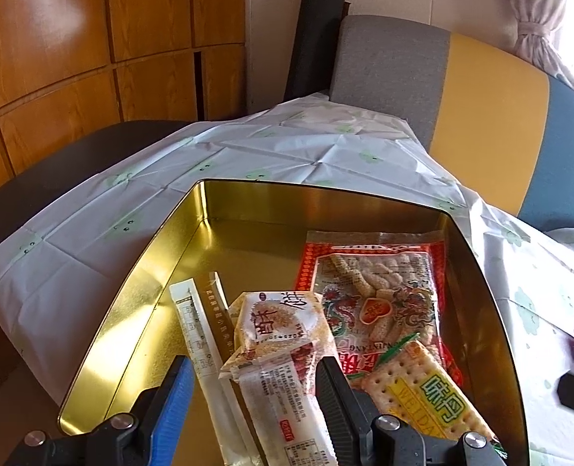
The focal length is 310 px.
Q: depth of the spot @ (281, 323)
A: Roughly 7.7 in from the viewpoint.
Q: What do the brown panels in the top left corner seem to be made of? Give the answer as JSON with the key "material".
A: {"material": "wood"}
Q: If I'm looking through this camera, how far away is the long white wrapper @ (296, 422)?
A: The long white wrapper @ (296, 422) sits about 5.4 in away.
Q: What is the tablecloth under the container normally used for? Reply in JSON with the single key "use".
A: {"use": "covering and protecting a table"}
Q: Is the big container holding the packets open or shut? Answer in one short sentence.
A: It is open at the top.
Q: The surface at (230, 247) is how far from the camera?
A: It's about 12.0 in away.
